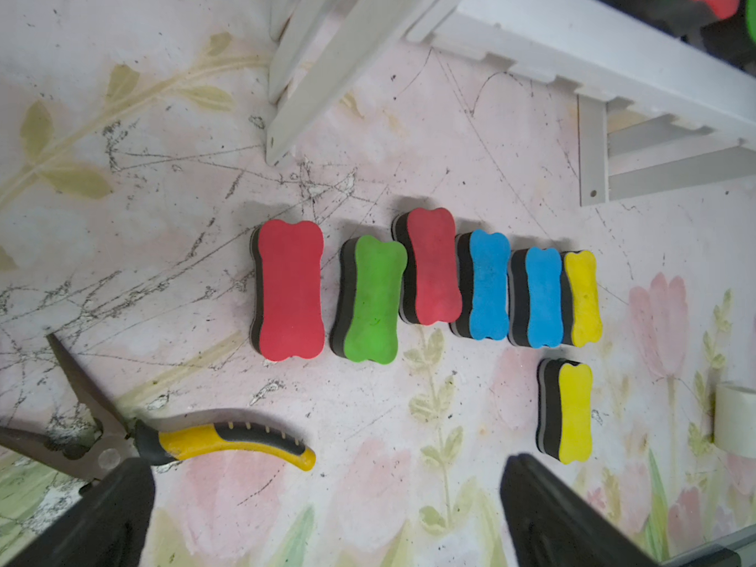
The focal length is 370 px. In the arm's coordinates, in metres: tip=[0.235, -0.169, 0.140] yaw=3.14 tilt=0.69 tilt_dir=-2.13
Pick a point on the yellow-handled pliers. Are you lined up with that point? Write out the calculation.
Yellow-handled pliers: pixel (228, 439)
Going straight down, the gripper lands at: (239, 385)
Offset right in the image ≈ -0.007 m
Offset up in the image ≈ -0.022 m
Image right, in the arm's axes = (cos(yaw), sin(yaw)) = (cos(3.14), sin(3.14)) = (-1.000, 0.002)
Image up, in the arm's axes = (-sin(yaw), cos(yaw)) = (-0.002, -1.000)
Move = offset right × image right + offset up × image up = -0.007 × (-1.000, 0.002) + (-0.022) × (-0.002, -1.000) = (0.007, 0.022) m
Goal = tip + move = (0.235, -0.169) + (0.007, 0.022) = (0.242, -0.147) m
Distance to move = √(0.007² + 0.022²) = 0.023 m
Lined up (within 0.02 m)? 0.023 ≥ 0.02, so no
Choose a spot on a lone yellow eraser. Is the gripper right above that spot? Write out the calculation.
Lone yellow eraser: pixel (573, 411)
Going straight down, the gripper lands at: (239, 385)
Offset right in the image ≈ 0.256 m
Offset up in the image ≈ -0.037 m
Image right, in the arm's axes = (cos(yaw), sin(yaw)) = (cos(3.14), sin(3.14)) = (-1.000, 0.002)
Image up, in the arm's axes = (-sin(yaw), cos(yaw)) = (-0.002, -1.000)
Move = offset right × image right + offset up × image up = 0.256 × (-1.000, 0.002) + (-0.037) × (-0.002, -1.000) = (-0.256, 0.038) m
Goal = tip + move = (0.235, -0.169) + (-0.256, 0.038) = (-0.021, -0.131) m
Distance to move = √((-0.256)² + 0.038²) = 0.259 m
Lined up (within 0.02 m)? 0.259 ≥ 0.02, so no
